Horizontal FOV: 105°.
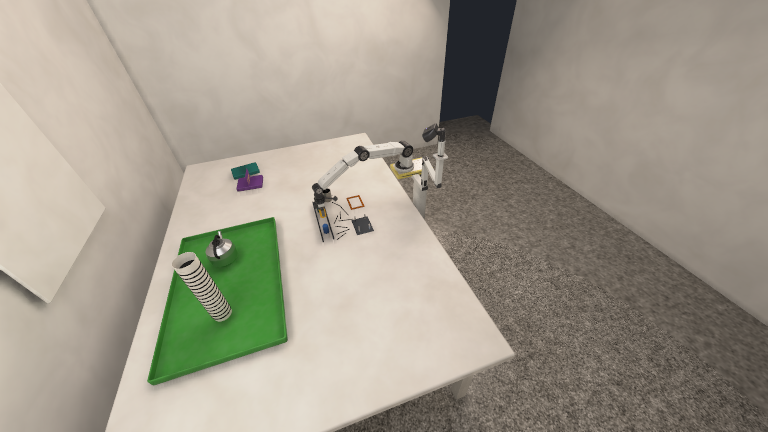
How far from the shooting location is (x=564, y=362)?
6.684 feet

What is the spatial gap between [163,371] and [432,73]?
12.458 ft

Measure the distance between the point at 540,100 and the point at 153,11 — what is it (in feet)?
13.23

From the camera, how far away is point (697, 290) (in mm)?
2418

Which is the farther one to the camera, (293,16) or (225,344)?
(293,16)

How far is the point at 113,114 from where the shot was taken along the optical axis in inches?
93.97

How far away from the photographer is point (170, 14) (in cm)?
262.7

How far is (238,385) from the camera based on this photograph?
1.33 metres

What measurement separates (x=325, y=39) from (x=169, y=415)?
129.38 inches

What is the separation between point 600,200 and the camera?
3.18 meters

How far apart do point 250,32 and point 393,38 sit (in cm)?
148.1

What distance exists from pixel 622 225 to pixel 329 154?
3.00 metres

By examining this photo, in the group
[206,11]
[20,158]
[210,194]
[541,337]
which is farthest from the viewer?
[206,11]

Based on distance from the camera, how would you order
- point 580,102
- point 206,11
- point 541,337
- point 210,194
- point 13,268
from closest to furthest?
1. point 13,268
2. point 541,337
3. point 210,194
4. point 206,11
5. point 580,102

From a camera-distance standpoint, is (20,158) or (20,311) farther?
(20,158)

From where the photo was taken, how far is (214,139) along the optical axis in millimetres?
3380

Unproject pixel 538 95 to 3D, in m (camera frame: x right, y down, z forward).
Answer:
(1.872, -1.460, 3.626)

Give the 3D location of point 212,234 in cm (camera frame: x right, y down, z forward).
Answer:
(-117.0, 12.6, 204.1)

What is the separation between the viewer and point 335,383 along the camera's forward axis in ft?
4.33

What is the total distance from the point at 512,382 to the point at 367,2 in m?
3.59

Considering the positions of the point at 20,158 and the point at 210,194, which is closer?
the point at 20,158

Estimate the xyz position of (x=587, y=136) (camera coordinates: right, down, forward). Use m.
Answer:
(2.142, -0.837, 3.150)

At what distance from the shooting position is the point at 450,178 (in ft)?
12.27
